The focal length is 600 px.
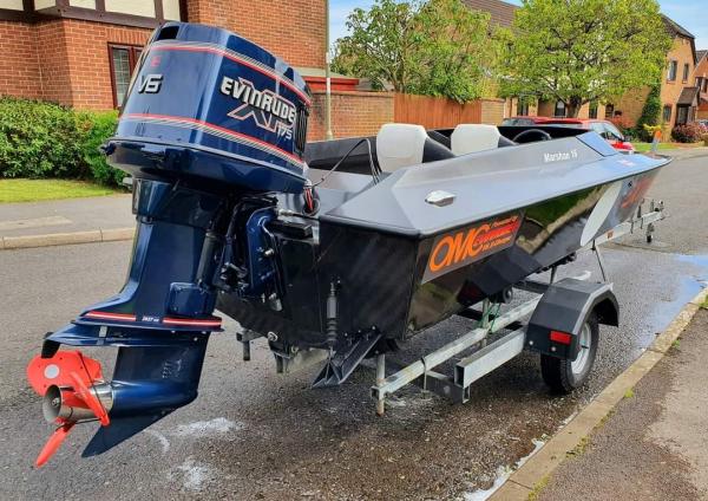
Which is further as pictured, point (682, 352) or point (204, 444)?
point (682, 352)

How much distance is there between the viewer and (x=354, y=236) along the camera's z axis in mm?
2518

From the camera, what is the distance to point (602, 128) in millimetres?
15945

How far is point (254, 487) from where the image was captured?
2803 millimetres

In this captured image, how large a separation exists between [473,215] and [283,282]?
3.07ft

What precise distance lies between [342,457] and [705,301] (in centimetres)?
392

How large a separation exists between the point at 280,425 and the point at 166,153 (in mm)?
1786

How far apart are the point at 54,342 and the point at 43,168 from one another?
954 cm

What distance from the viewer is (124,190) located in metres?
10.4

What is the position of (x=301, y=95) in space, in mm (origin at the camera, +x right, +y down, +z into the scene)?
(-239, -706, 2719)

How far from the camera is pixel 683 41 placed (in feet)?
133

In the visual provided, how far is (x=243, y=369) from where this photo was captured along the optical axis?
13.4 ft

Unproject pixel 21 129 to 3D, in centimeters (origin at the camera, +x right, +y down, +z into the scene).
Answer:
(-567, -206, 1020)

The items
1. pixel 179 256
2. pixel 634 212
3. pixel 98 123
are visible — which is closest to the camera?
pixel 179 256

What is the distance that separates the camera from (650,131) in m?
33.6

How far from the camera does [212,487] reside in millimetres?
2791

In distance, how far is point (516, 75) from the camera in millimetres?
23781

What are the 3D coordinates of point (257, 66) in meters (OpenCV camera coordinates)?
(-0.40, -0.76, 2.49)

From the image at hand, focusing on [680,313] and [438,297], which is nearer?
[438,297]

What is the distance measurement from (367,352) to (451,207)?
759mm

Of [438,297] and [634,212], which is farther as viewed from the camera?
[634,212]

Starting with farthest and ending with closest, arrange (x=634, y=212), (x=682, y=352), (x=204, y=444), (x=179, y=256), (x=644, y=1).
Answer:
(x=644, y=1) → (x=634, y=212) → (x=682, y=352) → (x=204, y=444) → (x=179, y=256)

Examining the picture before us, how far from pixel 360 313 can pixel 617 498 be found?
1415 mm
